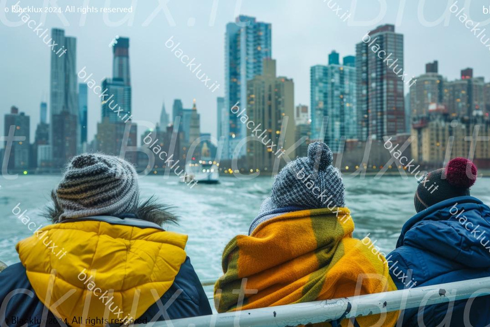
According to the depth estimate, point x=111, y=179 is 1.7m from the camera.
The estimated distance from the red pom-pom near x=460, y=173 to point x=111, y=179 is 1.2m.
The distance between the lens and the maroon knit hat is 2.1m.
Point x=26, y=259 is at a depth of 1.6m.
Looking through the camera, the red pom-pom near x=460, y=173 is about 2.0m away.
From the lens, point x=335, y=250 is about 1.7m away.
